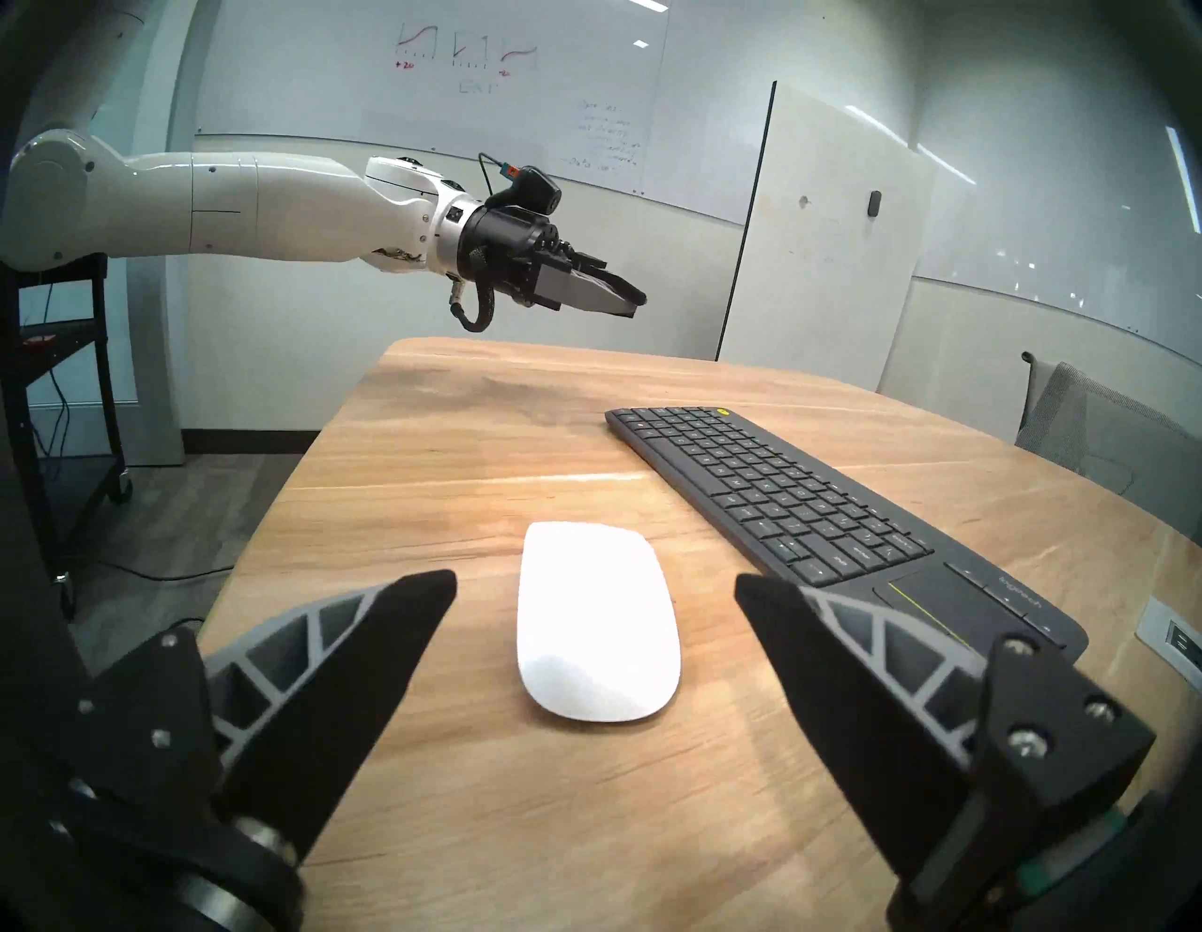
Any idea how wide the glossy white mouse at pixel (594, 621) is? 6.1 centimeters.
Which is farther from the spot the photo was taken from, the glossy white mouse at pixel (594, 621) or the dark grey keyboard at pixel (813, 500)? The dark grey keyboard.
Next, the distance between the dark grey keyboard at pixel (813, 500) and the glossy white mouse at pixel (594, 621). 18.4 centimeters.
